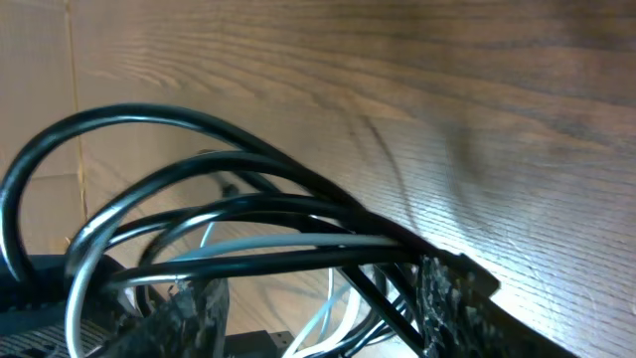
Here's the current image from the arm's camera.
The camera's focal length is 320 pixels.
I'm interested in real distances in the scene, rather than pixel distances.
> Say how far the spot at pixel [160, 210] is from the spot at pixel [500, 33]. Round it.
21 inches.
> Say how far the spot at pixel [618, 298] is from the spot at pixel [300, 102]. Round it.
10 inches.
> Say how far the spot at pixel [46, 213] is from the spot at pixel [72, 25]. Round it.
18 inches.
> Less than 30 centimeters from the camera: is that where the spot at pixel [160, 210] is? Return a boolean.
False
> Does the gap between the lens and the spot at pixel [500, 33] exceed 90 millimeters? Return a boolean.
True
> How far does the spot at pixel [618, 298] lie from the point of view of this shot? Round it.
7 inches.
